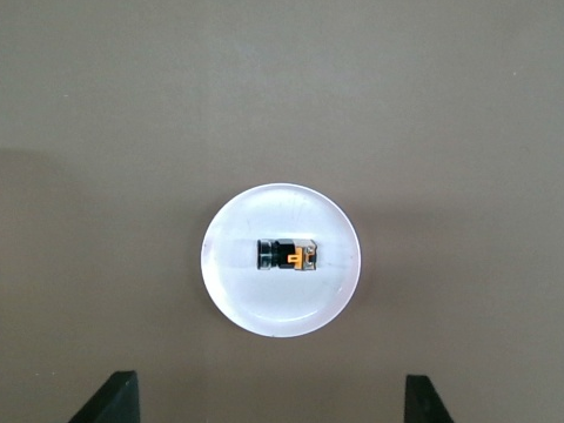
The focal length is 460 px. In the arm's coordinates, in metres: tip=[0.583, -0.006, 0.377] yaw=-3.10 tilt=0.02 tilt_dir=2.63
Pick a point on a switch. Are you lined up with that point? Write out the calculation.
Switch: pixel (288, 255)
Where the gripper would land: (289, 231)
Error right in the image ≈ -0.001 m
Error up in the image ≈ -0.028 m
Image right, in the arm's axes = (cos(yaw), sin(yaw)) = (cos(-3.10), sin(-3.10)) = (-0.999, -0.042)
Image up, in the arm's axes = (-sin(yaw), cos(yaw)) = (0.042, -0.999)
Move = error right * image right + error up * image up = -0.001 * (-0.999, -0.042) + (-0.028) * (0.042, -0.999) = (0.000, 0.028) m
Goal = tip + move = (0.583, -0.006) + (0.000, 0.028) = (0.583, 0.022) m
Distance to move = sqrt(0.000^2 + 0.028^2) = 0.028 m
Lined up (within 0.02 m)? 0.028 >= 0.02, so no
